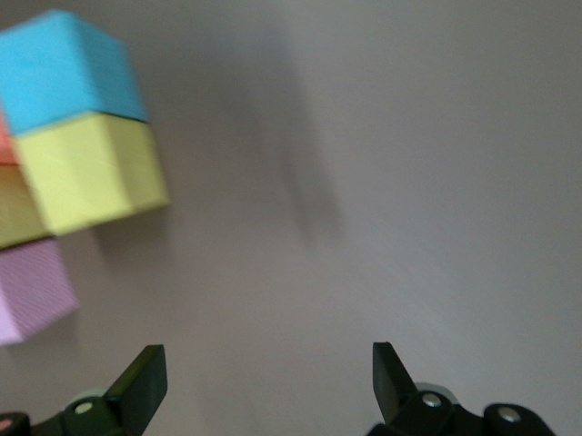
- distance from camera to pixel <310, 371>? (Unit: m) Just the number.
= 0.291
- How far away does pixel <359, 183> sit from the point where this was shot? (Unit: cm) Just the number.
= 26.3
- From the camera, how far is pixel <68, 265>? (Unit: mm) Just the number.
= 292
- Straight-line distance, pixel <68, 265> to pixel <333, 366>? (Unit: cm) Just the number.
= 23.5
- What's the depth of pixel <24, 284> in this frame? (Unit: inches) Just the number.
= 10.1
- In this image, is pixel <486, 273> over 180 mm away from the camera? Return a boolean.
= true
